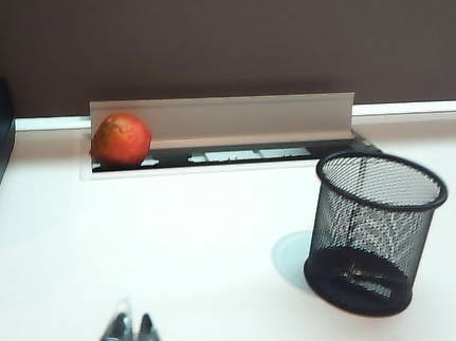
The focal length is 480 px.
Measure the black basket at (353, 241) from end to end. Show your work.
True span ≈ 12.6 cm
Endpoints: (338, 305), (390, 155)
Span in pixels = √((390 - 338)² + (305 - 155)²) = 159 px
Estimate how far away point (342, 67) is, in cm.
69.3
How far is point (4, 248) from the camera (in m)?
0.424
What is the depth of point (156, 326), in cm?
34.3
